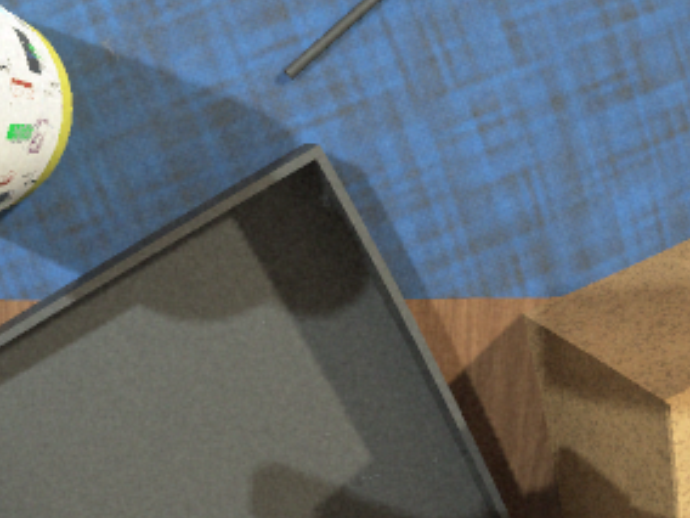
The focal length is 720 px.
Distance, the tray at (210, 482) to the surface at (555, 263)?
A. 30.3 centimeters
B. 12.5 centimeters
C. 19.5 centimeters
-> B. 12.5 centimeters
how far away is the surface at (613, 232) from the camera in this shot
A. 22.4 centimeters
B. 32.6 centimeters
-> A. 22.4 centimeters
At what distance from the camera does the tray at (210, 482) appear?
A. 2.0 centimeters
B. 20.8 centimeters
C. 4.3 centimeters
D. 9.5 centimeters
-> B. 20.8 centimeters
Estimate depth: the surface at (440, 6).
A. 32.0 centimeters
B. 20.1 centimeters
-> B. 20.1 centimeters
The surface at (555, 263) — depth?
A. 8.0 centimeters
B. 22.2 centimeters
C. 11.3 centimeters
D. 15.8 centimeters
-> B. 22.2 centimeters
